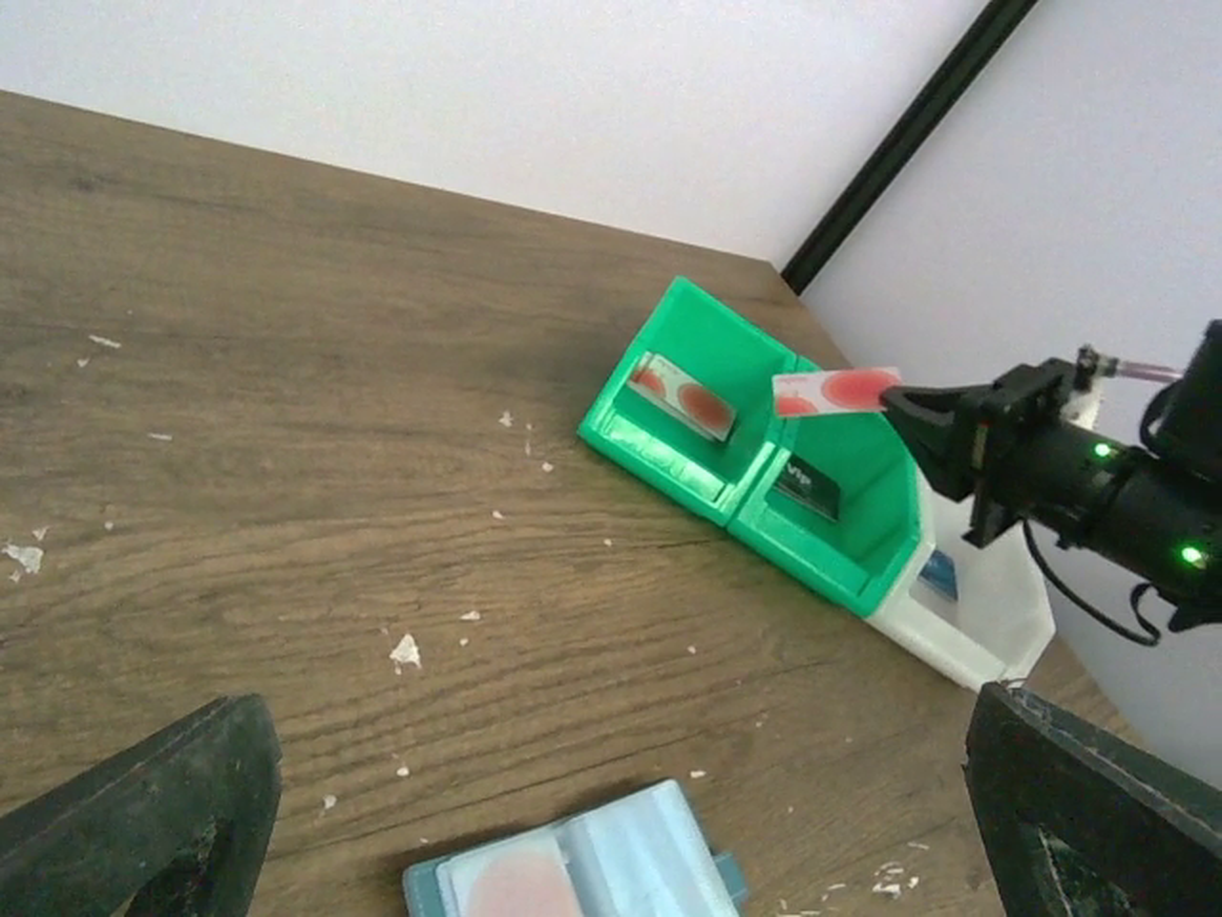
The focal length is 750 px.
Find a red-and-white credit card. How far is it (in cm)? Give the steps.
Pixel: (837, 390)
Edges: (773, 397), (887, 388)
Size in pixels = sqrt((887 - 773)^2 + (397 - 388)^2) = 114 px
Actual size ≈ 7.5 cm
Depth = focal length * actual size / size in pixels = 750 * 7.5 / 114 = 49.3 cm
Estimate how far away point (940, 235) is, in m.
0.848
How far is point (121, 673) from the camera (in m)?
0.299
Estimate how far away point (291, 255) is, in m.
0.520
